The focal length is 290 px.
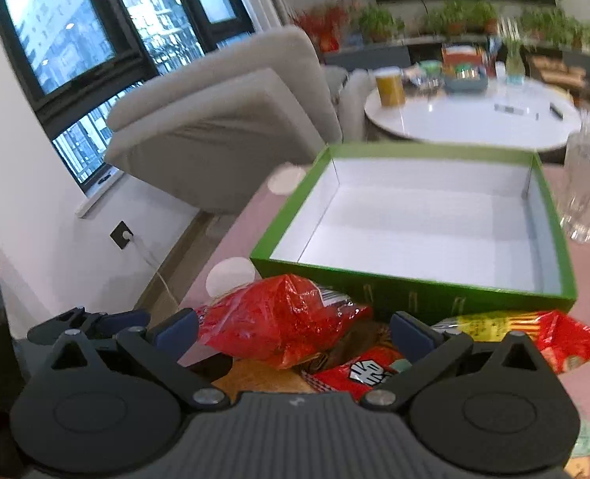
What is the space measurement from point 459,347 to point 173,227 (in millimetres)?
1375

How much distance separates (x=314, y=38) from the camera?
6.608ft

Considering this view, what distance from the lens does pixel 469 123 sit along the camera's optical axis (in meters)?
0.63

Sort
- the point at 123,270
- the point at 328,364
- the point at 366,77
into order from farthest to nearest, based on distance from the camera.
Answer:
1. the point at 123,270
2. the point at 366,77
3. the point at 328,364

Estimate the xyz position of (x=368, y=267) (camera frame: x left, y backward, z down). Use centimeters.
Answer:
(-7.8, -30.1, 3.0)

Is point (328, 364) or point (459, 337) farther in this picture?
point (328, 364)

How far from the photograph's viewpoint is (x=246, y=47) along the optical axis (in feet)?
1.63

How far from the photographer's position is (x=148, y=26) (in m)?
1.12

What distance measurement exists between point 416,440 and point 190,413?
0.05 m

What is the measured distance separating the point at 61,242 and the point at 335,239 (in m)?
0.98

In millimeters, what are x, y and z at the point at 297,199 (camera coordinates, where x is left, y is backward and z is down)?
(-3, -330, -45)

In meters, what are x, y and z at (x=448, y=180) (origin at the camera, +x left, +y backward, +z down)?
(-0.196, -0.333, -0.076)

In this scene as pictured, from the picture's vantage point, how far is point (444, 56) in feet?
2.98

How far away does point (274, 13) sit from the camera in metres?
1.77

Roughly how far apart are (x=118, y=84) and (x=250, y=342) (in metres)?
1.37

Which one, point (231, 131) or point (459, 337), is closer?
point (459, 337)

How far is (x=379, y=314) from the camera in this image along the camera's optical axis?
0.24m

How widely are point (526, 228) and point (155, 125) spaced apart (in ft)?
2.25

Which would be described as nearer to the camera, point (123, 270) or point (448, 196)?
point (448, 196)

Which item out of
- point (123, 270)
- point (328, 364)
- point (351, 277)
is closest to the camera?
point (328, 364)

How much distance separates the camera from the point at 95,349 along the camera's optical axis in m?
0.07

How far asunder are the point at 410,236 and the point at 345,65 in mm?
2206

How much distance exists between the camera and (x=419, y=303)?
0.681ft
